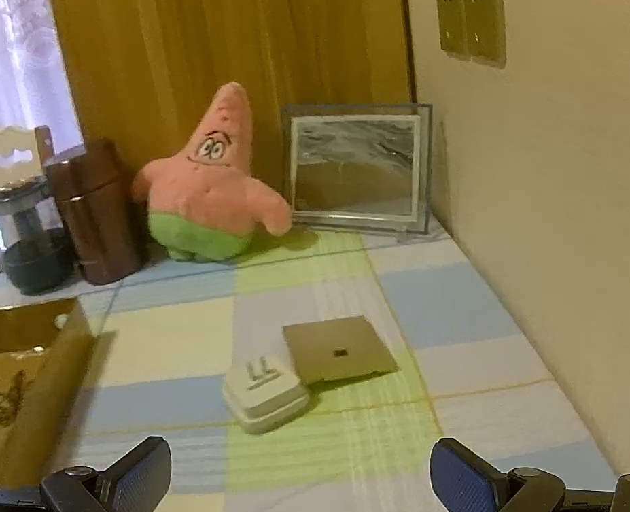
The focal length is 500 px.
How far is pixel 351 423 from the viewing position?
39.6 cm

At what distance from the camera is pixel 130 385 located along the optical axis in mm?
476

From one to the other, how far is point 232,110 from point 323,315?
31.1 cm

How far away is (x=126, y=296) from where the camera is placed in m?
0.646

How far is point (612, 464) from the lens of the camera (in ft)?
1.031

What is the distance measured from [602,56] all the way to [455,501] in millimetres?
301

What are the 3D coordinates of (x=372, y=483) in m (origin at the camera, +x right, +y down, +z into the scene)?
(0.043, 0.163, 0.339)

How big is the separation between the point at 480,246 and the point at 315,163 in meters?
0.264

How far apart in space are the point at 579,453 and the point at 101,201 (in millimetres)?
636

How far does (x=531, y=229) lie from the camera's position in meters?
0.441

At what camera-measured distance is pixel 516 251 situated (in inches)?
18.92

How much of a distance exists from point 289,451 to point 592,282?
0.885 ft

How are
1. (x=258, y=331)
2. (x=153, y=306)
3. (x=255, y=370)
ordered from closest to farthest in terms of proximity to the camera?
(x=255, y=370), (x=258, y=331), (x=153, y=306)

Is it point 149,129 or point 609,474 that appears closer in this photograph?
point 609,474

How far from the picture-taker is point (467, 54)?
509 mm

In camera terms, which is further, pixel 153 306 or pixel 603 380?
pixel 153 306

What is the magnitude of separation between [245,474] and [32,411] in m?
0.203

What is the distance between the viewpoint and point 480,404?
0.393 metres

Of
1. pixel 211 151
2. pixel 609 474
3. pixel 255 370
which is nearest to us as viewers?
pixel 609 474

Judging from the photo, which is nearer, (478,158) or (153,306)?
(478,158)

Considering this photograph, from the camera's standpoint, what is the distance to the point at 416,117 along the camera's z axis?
25.14 inches

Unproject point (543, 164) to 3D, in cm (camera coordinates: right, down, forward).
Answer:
(19.2, -8.2, 39.6)

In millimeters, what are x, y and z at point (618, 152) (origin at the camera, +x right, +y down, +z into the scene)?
(198, -74, 287)
